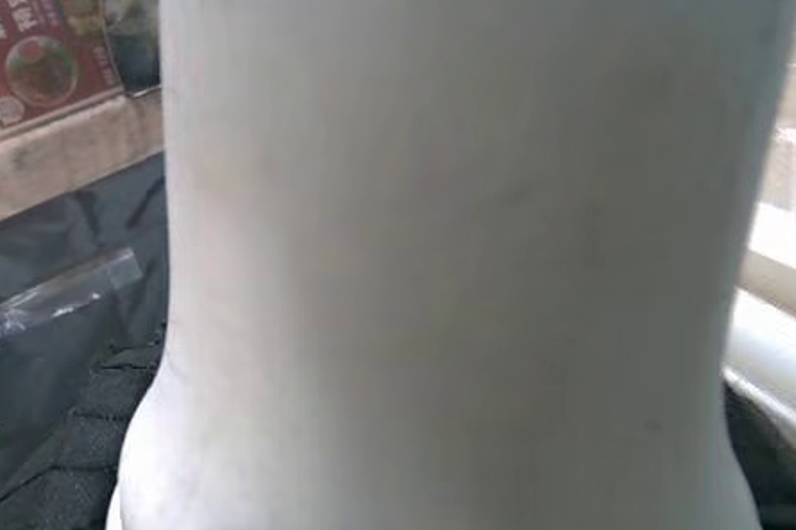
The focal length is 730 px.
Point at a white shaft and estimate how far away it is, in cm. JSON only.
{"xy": [471, 79], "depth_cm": 4.6}
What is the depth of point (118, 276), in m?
0.456
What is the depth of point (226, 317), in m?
0.058
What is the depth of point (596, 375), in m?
0.054
